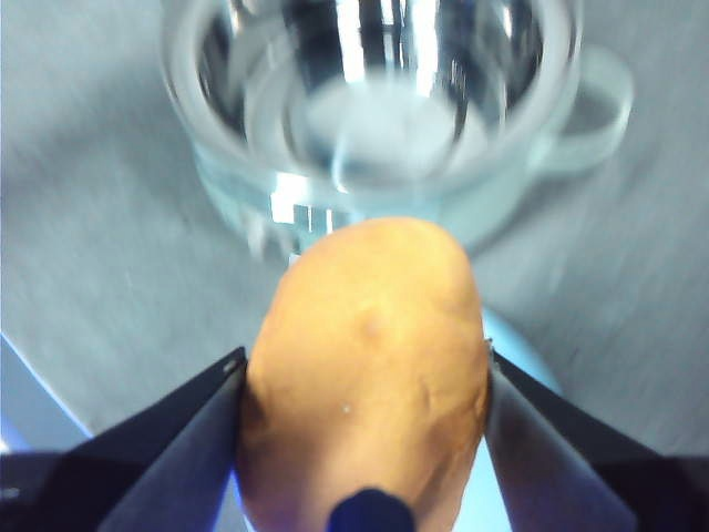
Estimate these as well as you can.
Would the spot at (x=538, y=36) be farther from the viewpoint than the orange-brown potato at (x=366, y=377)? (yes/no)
Yes.
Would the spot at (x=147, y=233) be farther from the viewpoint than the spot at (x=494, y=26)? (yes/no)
Yes.
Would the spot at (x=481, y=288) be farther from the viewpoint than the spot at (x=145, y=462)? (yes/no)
Yes.
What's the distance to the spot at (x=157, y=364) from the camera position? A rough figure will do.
36 cm.
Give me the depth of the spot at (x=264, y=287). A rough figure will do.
37 cm.
